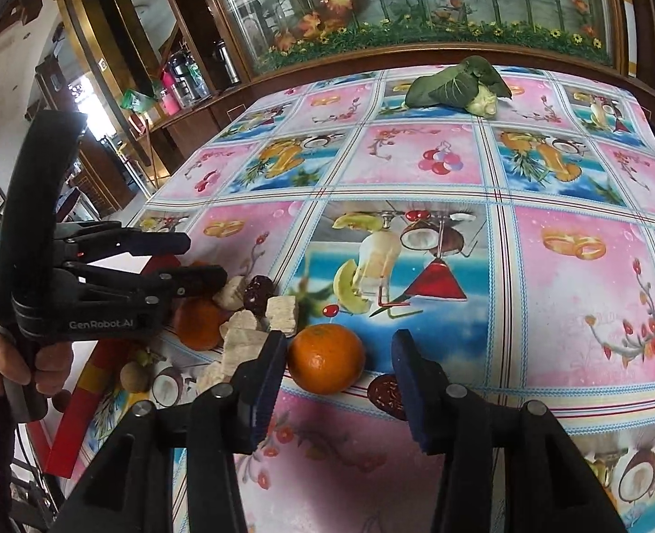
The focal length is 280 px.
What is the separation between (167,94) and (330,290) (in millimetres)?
1878

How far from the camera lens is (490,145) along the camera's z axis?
222 mm

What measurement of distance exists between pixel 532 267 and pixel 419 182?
0.114 meters

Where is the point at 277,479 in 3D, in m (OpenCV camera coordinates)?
(-0.025, 0.102, 0.105)

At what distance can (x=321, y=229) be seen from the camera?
0.682 ft

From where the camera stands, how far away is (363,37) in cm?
90.1

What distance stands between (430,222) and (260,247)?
0.129 m

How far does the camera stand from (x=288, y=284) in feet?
0.603

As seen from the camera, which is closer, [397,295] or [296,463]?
[296,463]

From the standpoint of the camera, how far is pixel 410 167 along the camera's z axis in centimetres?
22.9

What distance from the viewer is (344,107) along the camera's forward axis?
0.379m

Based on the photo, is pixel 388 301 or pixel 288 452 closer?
pixel 288 452

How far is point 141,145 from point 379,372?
231.9cm

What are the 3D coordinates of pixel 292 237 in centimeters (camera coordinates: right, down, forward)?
(-2.7, -2.2, 21.3)

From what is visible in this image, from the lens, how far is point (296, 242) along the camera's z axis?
20.8 centimetres

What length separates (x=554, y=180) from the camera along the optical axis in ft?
0.558

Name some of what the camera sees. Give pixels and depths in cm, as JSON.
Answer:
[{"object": "mandarin orange", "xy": [326, 358], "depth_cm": 11.3}, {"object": "dark red date", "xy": [384, 394], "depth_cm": 11.3}]

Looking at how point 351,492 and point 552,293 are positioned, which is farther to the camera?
point 552,293
